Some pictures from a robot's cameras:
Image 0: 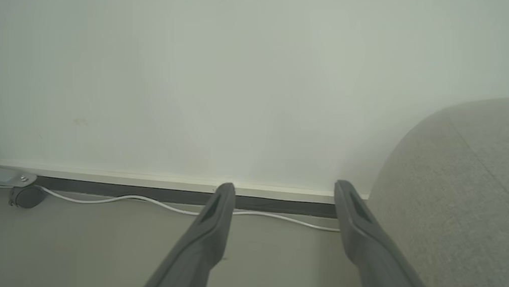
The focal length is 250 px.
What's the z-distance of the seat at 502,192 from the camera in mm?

Around 129 mm.

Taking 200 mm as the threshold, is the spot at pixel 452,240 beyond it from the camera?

No.

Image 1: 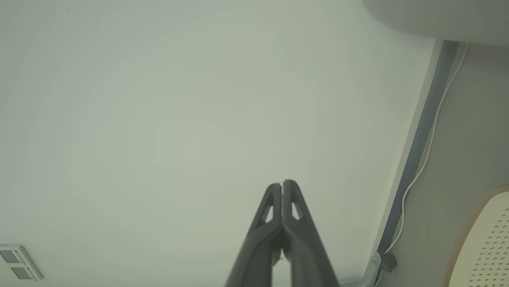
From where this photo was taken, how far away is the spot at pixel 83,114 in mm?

That's 638 mm.

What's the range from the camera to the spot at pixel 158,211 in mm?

773 mm or so.

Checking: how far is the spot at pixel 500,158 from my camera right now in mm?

Close to 454 mm.

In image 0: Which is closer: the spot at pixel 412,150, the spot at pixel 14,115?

Closer: the spot at pixel 412,150

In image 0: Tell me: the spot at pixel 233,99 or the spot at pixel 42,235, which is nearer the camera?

The spot at pixel 233,99 is the nearer one.

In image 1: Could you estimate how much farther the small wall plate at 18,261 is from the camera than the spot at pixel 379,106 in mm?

It's 175 mm deeper.

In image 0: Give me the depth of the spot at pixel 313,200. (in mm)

It's 514 mm away.

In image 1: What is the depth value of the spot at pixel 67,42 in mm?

About 570 mm.

